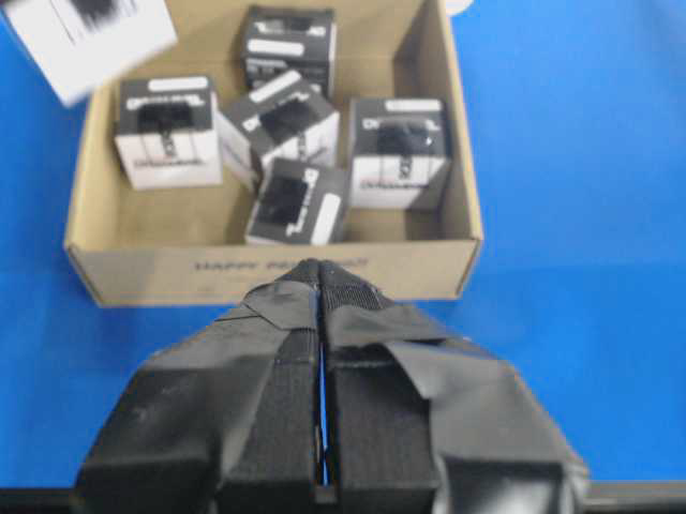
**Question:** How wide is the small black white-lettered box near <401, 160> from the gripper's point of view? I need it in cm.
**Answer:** 5.7

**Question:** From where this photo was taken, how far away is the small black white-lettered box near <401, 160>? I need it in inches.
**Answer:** 15.2

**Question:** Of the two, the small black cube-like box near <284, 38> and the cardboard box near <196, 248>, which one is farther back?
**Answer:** small black cube-like box

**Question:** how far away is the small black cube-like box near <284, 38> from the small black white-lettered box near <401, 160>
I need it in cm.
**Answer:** 11.7

